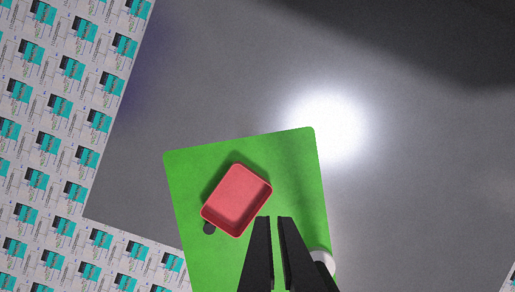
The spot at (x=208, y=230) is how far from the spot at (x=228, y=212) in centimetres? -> 6 cm
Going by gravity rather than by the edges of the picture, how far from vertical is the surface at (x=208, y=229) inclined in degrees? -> 90 deg
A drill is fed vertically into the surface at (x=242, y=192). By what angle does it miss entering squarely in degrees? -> 0 deg
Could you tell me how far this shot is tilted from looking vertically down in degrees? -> 6 deg
